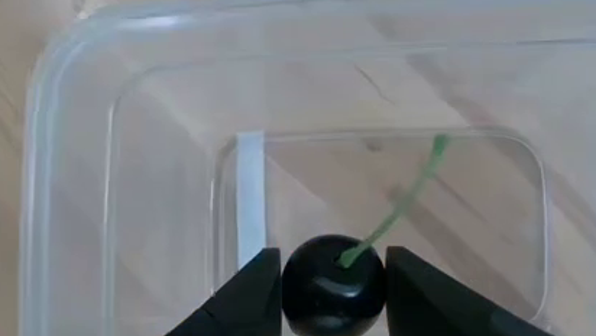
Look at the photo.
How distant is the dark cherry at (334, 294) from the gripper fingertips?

1 centimeter

